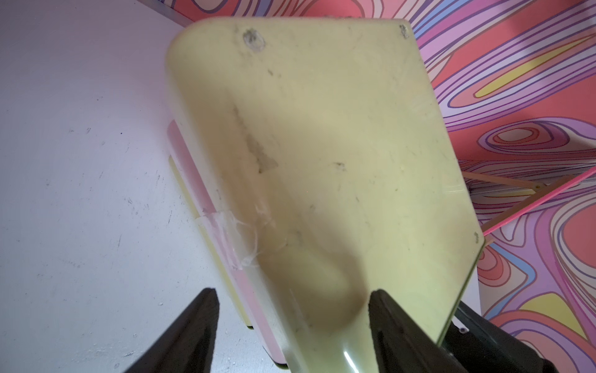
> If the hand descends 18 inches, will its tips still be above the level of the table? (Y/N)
N.
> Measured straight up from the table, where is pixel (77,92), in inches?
0.0
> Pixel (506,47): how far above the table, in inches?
9.4
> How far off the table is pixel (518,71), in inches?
9.2
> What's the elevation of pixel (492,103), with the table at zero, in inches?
7.2
